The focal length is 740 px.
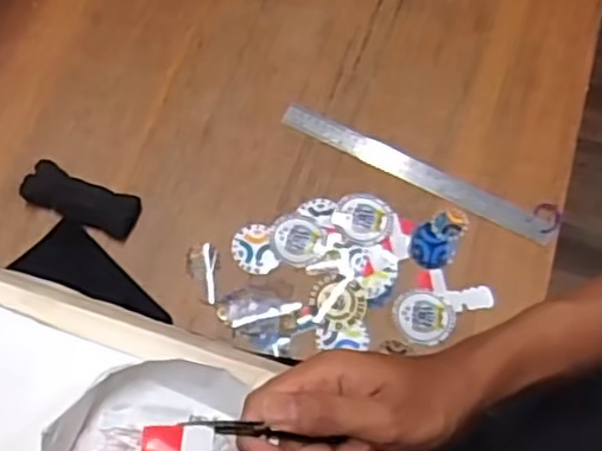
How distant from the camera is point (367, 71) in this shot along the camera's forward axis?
2.868ft

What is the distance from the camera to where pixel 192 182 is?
835 millimetres

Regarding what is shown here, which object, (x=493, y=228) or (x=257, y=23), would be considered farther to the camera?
(x=257, y=23)

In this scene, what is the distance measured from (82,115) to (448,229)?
44.4cm

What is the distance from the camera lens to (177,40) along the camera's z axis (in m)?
0.918

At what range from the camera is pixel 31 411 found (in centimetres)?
58.6

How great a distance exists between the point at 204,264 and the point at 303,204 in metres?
0.127

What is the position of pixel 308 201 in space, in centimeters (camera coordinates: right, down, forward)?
(0.8, -2.7, 82.5)

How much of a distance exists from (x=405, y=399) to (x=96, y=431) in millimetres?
287

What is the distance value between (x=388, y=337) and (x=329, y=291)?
79mm

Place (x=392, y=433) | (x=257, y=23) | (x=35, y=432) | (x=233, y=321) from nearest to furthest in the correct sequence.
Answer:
(x=392, y=433) → (x=35, y=432) → (x=233, y=321) → (x=257, y=23)

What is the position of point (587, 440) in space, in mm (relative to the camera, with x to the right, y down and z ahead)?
(169, 127, 436)

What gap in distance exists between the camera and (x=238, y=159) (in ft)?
2.784

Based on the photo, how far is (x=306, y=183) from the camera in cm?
83.3

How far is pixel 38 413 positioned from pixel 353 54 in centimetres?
53.6

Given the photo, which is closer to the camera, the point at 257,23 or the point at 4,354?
the point at 4,354

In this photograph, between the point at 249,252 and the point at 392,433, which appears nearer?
the point at 392,433

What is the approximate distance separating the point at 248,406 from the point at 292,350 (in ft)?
1.260

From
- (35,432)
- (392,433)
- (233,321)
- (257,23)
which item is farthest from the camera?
(257,23)

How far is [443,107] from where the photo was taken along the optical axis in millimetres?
871

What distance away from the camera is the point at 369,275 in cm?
79.5

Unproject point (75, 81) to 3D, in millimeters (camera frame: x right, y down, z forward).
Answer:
(-271, -173, 888)

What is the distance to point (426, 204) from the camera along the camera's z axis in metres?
0.824
